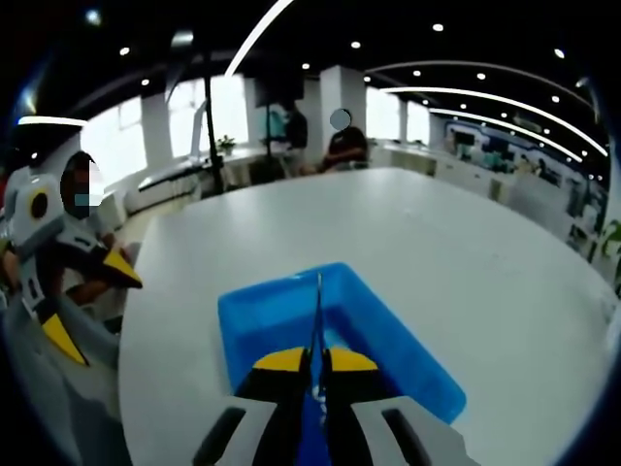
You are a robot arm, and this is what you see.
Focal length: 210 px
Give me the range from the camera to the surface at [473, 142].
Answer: 122.6 in
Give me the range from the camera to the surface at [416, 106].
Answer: 166.3 in
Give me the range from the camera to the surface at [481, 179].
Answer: 65.0 in
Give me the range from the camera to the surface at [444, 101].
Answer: 143.9 in
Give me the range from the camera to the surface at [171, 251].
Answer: 12.9 in
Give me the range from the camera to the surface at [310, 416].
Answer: 4.7 in
